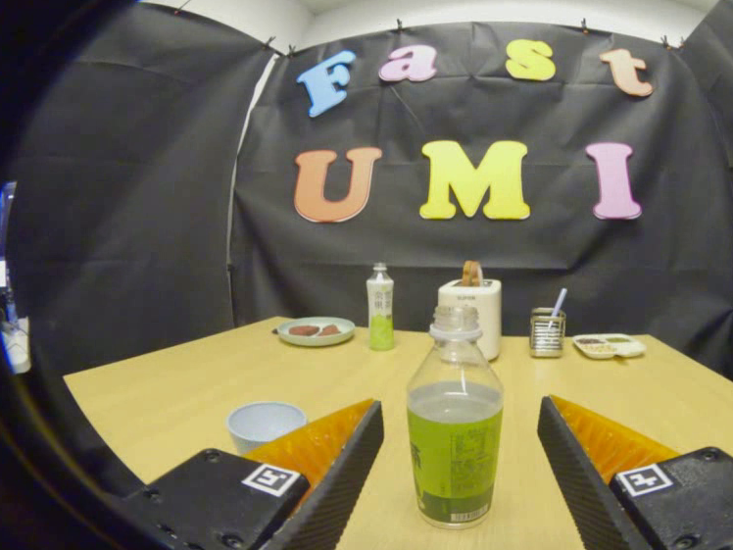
Prompt: is the point at (362, 255) further away than 1500 mm from cam
Answer yes or no.
Response: no

Prompt: please estimate depth for the toaster at (475, 296)
(Unit: millimetres) No need to be exact.
Response: 561 mm

Prompt: I'm trying to figure out if the cup at (265, 425) or the small tray at (609, 346) is closer to the camera. Which?
Response: the cup

Prompt: what depth is the uncapped juice bottle at (454, 425) at
(Unit: millimetres) No need to be exact.
Response: 132 mm

Prompt: How much distance separates the camera from the worktop at (692, 406), in millimetres? No need to be exact.
Response: 212 mm

